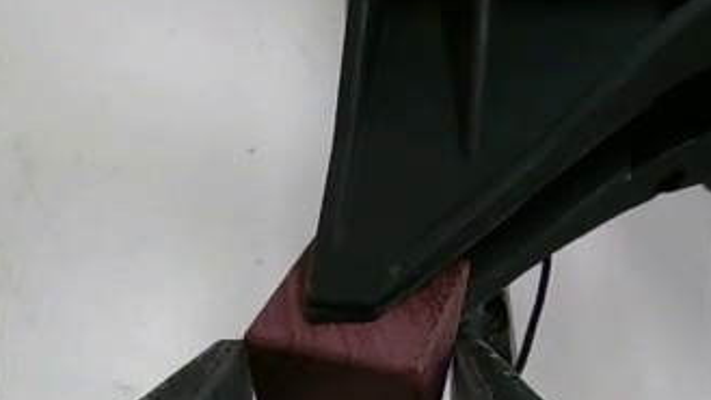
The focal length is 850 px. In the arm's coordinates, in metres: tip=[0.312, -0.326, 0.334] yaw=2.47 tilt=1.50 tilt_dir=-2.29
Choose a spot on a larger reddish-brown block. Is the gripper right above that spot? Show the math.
Larger reddish-brown block: at (351, 394)
Where the gripper would land: (344, 357)
Error right in the image ≈ -0.005 m
Error up in the image ≈ -0.013 m
Image right, in the arm's axes = (cos(yaw), sin(yaw)) = (cos(2.47), sin(2.47)) = (-0.783, 0.622)
Image up, in the arm's axes = (-sin(yaw), cos(yaw)) = (-0.622, -0.783)
Move = error right * image right + error up * image up = -0.005 * (-0.783, 0.622) + (-0.013) * (-0.622, -0.783) = (0.012, 0.007) m
New position = tip + move = (0.312, -0.326) + (0.012, 0.007) = (0.324, -0.319) m
Distance to move = sqrt(0.012^2 + 0.007^2) = 0.014 m
Lined up (within 0.02 m)? 0.014 < 0.02, so yes
